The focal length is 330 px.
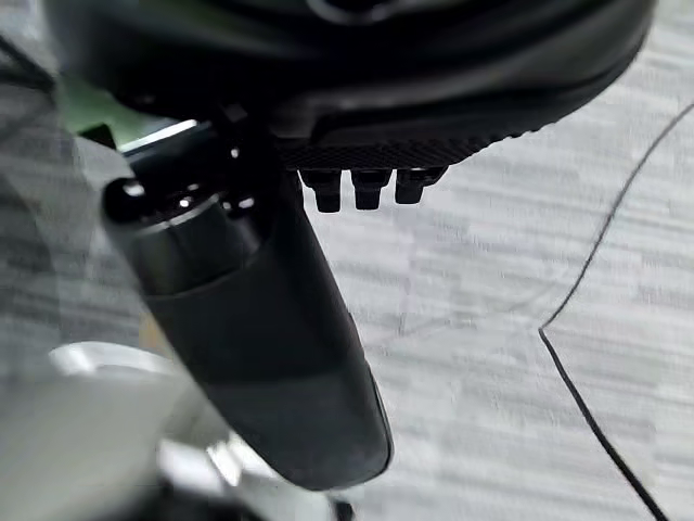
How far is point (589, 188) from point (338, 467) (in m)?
0.757

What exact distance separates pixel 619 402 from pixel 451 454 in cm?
33.1

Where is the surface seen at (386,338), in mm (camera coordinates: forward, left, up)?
(622, -78, -128)

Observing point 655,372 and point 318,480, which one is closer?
point 318,480

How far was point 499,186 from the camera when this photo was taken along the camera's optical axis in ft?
2.137

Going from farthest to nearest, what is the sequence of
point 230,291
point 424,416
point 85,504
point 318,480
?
1. point 424,416
2. point 85,504
3. point 318,480
4. point 230,291

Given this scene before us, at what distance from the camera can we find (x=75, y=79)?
4.6 cm

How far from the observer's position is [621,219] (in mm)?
638

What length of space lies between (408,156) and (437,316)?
0.581 m

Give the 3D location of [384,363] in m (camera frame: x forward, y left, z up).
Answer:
(0.618, -0.073, -0.174)

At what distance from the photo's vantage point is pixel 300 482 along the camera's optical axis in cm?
11.4

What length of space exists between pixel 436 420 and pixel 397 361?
0.128 m

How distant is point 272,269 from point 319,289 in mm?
13

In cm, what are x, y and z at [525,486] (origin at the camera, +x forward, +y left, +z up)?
(60.9, -33.4, -40.1)

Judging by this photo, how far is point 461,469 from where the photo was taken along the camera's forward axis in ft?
1.999

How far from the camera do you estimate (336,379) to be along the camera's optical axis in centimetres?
7.8

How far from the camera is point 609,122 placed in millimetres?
659

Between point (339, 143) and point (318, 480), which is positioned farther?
point (318, 480)

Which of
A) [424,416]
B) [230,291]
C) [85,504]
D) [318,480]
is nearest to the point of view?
[230,291]

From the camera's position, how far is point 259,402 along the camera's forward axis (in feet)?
0.235

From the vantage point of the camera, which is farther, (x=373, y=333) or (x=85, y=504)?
(x=373, y=333)

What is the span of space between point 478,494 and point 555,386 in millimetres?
246

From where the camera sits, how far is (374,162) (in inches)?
3.12
